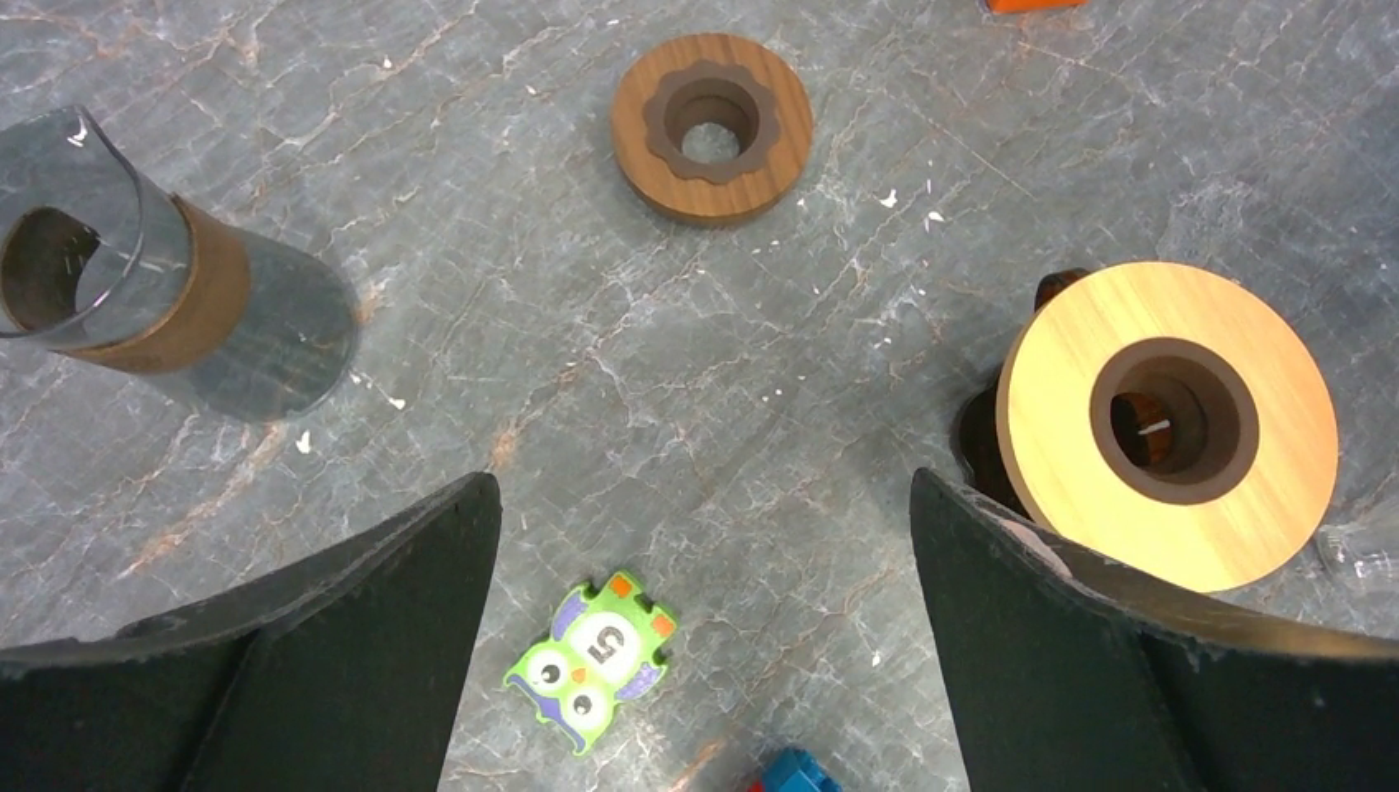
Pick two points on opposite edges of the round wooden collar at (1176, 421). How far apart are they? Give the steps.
Physical size: about 12.0 cm
Edges: (1011, 353), (1331, 486)
Size in pixels = sqrt((1331 - 1011)^2 + (486 - 353)^2) = 347 px
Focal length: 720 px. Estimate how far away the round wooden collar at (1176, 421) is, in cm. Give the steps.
Depth = focal length * physical size / size in pixels = 720 * 12.0 / 347 = 24.9 cm
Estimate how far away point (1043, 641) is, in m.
0.089
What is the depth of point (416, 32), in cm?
38.4
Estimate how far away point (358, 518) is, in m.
0.334
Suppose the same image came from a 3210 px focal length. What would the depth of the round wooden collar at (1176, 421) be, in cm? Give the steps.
Depth = focal length * physical size / size in pixels = 3210 * 12.0 / 347 = 111.0 cm
